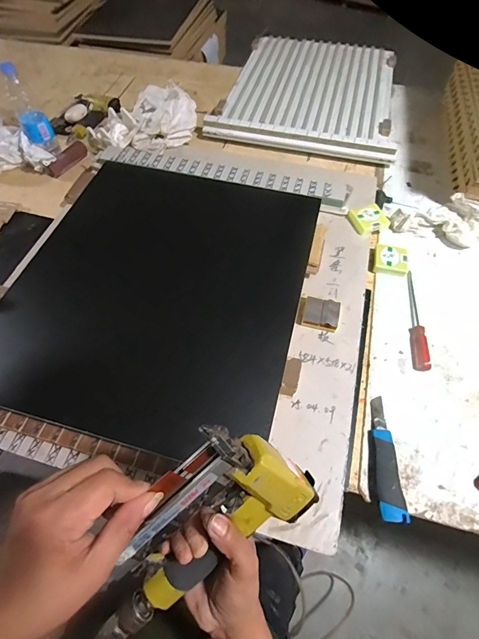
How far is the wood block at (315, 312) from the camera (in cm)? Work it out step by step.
Edge pixels: (297, 310), (339, 317)
Real span across the line of sight ≈ 7.7 cm
Span in the image = √((339 − 297)² + (317 − 310)²) = 43 px
Focal length ≈ 340 px
Depth = focal length × real span / span in the image = 340 × 7.7 / 43 = 60.9 cm
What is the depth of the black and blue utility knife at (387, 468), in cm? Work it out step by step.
Edge pixels: (371, 399), (398, 523)
Real span across the line of sight ≈ 19.3 cm
Span in the image = √((398 − 371)² + (523 − 399)²) = 127 px
Depth = focal length × real span / span in the image = 340 × 19.3 / 127 = 51.7 cm
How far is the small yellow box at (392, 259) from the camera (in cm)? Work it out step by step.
Edge pixels: (373, 260), (408, 260)
Real span across the line of sight ≈ 7.3 cm
Span in the image = 408 − 373 = 35 px
Depth = focal length × real span / span in the image = 340 × 7.3 / 35 = 70.9 cm
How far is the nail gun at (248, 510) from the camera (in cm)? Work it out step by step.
Edge pixels: (116, 615), (312, 477)
Real span across the line of sight ≈ 21.7 cm
Span in the image = √((312 − 116)² + (615 − 477)²) = 240 px
Depth = focal length × real span / span in the image = 340 × 21.7 / 240 = 30.7 cm
